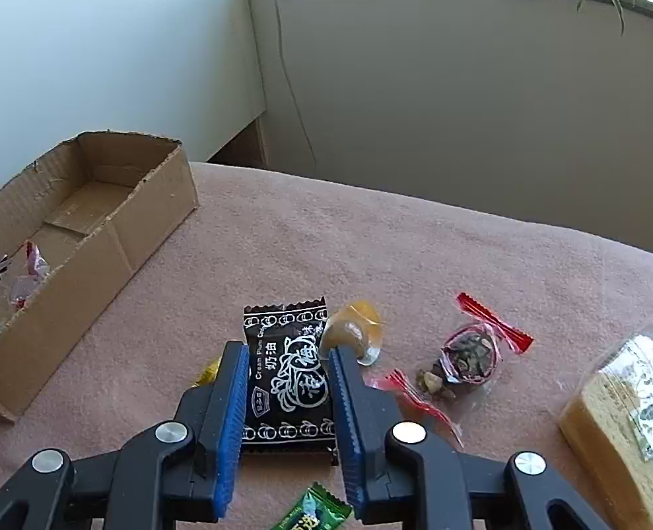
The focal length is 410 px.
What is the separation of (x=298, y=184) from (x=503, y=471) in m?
0.317

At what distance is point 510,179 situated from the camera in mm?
653

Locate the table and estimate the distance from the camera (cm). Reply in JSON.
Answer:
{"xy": [512, 258], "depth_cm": 28.3}

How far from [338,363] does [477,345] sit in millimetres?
121

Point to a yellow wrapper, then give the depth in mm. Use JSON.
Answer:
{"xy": [350, 331], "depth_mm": 231}

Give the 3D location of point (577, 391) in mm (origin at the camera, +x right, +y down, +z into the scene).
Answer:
(136, 68, 181)

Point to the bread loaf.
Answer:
(644, 430)

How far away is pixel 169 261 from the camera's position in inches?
11.84

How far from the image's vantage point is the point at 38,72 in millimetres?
321

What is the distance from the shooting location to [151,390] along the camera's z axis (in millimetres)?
222

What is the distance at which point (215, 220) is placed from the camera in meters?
0.336

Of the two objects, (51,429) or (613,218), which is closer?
(51,429)

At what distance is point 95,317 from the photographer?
10.10 inches

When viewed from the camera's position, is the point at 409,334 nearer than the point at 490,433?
No

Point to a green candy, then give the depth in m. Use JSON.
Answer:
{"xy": [304, 528], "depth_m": 0.160}

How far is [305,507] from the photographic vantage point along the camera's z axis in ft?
0.554

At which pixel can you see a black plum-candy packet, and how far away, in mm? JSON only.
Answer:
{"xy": [288, 376], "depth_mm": 115}

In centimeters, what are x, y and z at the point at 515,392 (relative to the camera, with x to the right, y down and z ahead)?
(11.1, 7.4, 21.1)

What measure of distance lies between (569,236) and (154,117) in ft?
1.740

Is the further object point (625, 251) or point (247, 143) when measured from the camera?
point (247, 143)

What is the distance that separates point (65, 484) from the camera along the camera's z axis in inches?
2.17

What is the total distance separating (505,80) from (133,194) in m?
0.564
